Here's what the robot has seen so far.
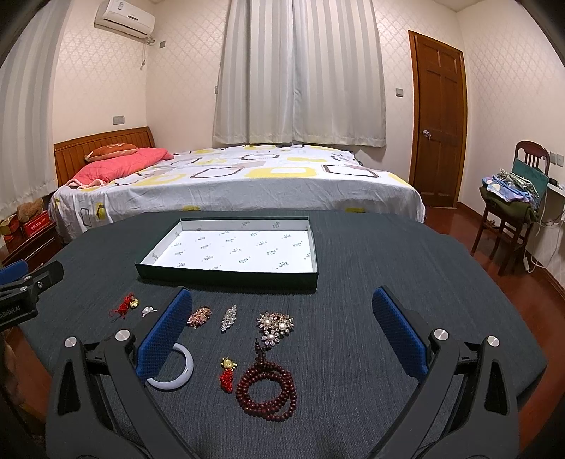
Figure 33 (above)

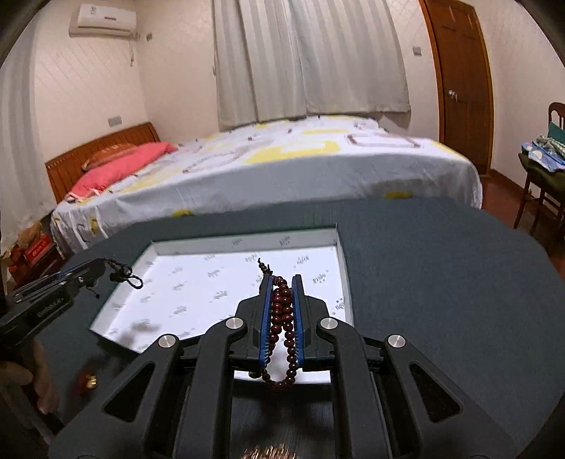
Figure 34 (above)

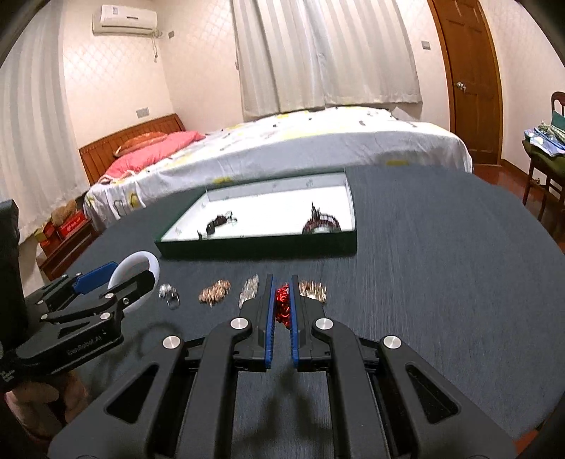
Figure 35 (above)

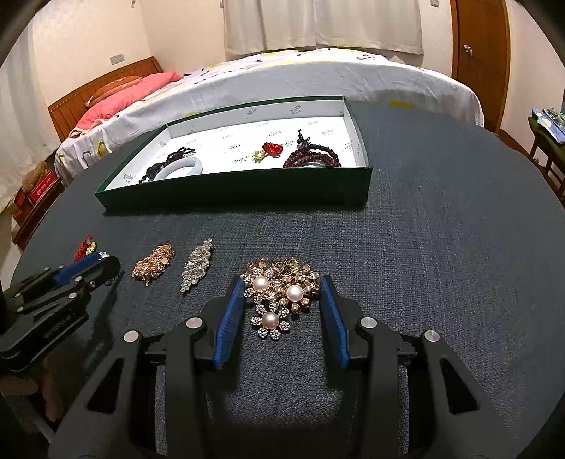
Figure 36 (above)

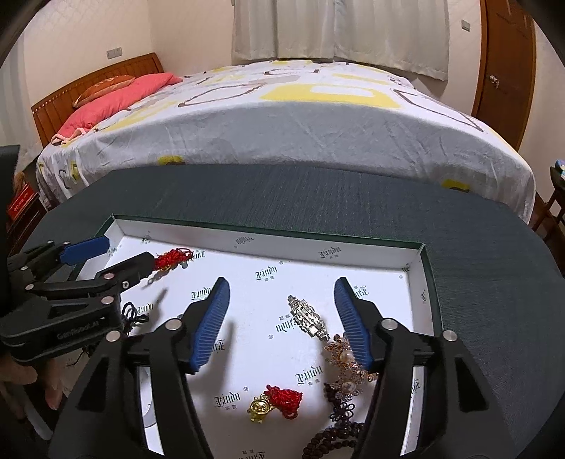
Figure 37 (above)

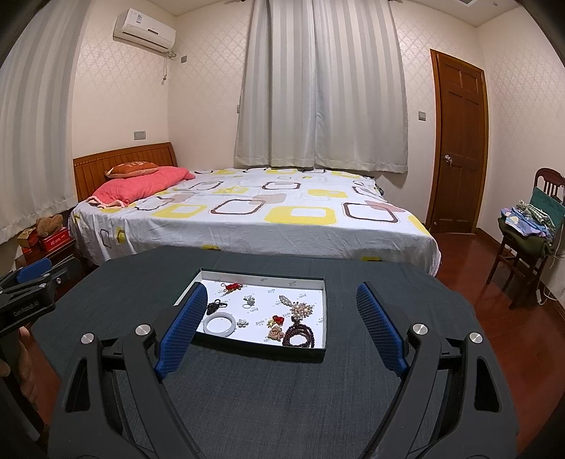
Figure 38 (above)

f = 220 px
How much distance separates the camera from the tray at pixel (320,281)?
~514 mm
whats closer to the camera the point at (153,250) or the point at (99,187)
The point at (153,250)
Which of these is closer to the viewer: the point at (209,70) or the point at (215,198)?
The point at (215,198)
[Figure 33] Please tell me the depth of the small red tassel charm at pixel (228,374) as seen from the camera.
~196 mm
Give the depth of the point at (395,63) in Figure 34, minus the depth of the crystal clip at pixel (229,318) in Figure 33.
977 mm
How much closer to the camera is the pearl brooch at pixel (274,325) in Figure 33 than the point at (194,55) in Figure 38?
1501 mm
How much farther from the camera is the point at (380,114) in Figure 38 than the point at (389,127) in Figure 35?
1089 mm
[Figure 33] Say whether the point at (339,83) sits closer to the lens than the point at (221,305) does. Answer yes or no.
No
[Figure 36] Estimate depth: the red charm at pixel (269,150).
~241 mm
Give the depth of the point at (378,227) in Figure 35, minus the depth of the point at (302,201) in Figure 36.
122 mm
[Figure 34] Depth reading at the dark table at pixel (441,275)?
~223 mm
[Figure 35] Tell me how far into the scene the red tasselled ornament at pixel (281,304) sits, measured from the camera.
~117 mm
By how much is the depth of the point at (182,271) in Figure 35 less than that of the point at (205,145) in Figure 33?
1777 mm
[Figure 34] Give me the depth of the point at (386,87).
~1387 mm
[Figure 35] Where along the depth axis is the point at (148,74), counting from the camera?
~1588 mm
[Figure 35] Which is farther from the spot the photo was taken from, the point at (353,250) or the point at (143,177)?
The point at (143,177)
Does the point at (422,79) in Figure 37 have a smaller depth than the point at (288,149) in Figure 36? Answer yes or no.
No
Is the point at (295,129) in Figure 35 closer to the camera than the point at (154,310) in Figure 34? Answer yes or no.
No
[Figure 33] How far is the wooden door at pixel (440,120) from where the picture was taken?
~1680 mm
